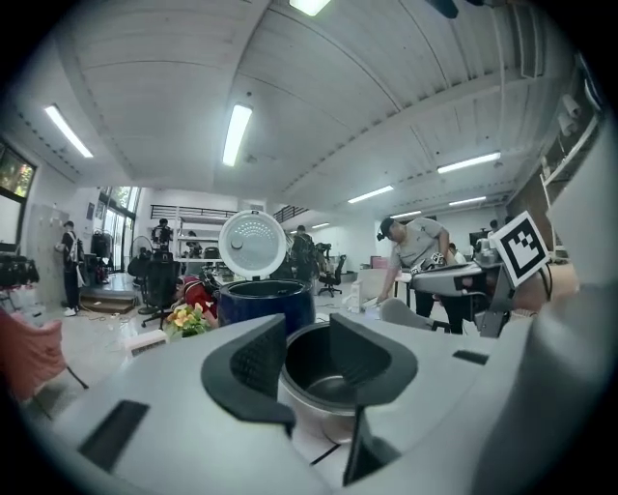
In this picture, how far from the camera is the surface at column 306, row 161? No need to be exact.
Maybe 2.7 m.
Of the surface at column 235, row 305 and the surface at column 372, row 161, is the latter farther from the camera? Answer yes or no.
Yes
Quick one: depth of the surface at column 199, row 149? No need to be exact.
It's 1.8 m away.
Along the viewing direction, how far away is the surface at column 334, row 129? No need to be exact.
Roughly 1.8 m.
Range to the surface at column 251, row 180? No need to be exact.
Close to 3.2 m.
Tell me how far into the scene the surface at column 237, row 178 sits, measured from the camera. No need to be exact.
Its depth is about 3.0 m.
